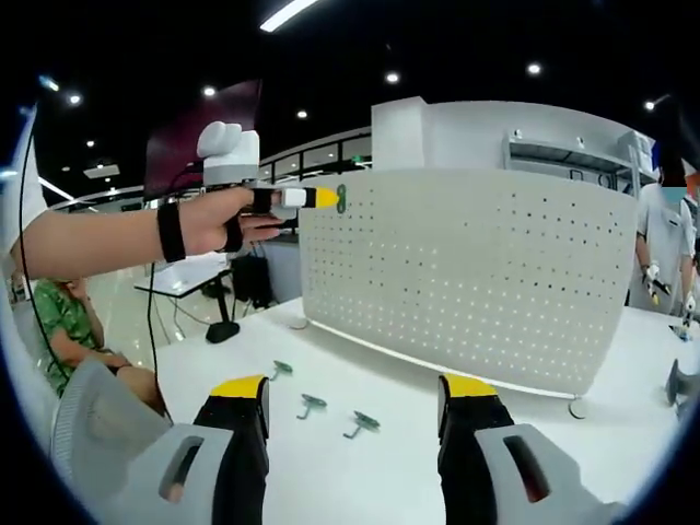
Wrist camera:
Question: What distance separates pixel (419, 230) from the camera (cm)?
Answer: 38.2 centimetres

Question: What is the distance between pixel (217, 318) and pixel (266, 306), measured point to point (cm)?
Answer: 61.4 centimetres

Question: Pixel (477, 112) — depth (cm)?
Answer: 198.4 centimetres

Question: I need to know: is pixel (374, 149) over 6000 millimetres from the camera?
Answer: No

